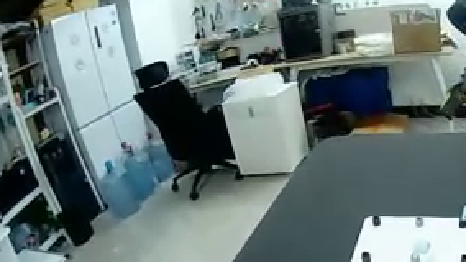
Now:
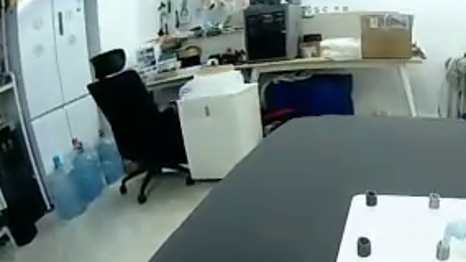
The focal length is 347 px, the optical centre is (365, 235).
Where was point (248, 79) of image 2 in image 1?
[288, 78]
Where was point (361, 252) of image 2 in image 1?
[364, 261]
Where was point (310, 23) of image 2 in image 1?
[343, 20]
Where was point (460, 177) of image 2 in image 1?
[447, 196]
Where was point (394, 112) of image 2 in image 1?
[430, 99]
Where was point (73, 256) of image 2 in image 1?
[131, 251]
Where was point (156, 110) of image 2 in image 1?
[201, 111]
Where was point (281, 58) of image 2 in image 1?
[317, 55]
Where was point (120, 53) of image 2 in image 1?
[162, 65]
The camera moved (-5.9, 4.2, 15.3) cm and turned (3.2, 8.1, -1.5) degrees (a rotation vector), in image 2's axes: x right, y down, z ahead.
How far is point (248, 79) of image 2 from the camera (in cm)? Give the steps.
Same point in image 1: (288, 78)
Lens distortion: too large to triangulate
Depth ≈ 247.8 cm
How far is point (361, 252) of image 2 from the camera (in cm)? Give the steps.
Same point in image 1: (364, 261)
Lens distortion: small
With the camera's turn undone = (364, 261) rotated by (-3.2, -8.1, 1.5) degrees = (313, 280)
Parallax in x = 313 - 361 = -48 px
Pixels from centre = 313 - 365 = -52 px
Depth = (focal length * move right - pixels from centre * move ahead) / parallax = (347 * (-5.9) - (-52) * 15.3) / (-48) = (-2047.3 - (-795.6)) / (-48) = -1251.7 / (-48) = 26.1 cm
